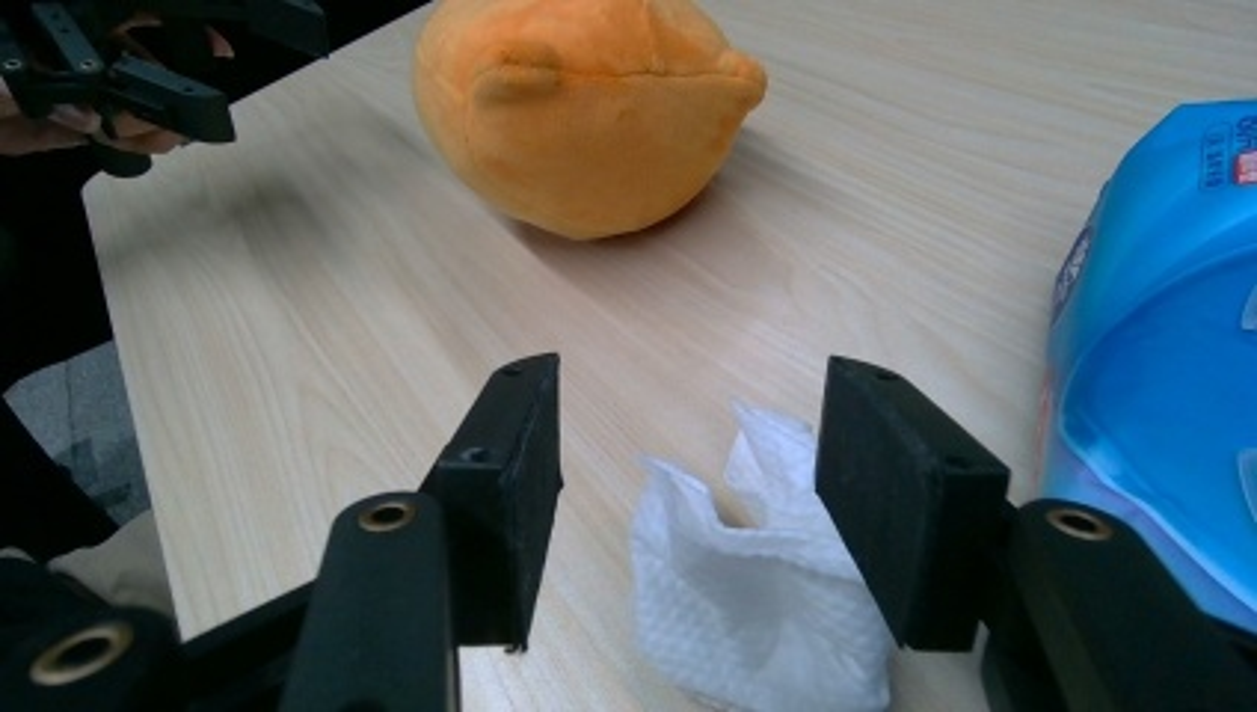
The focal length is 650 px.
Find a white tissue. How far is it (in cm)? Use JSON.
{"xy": [760, 630], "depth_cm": 16.6}
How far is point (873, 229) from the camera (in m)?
0.26
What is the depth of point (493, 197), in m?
0.26
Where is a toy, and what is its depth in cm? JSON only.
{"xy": [588, 96], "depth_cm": 22.4}
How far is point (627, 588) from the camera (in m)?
0.19
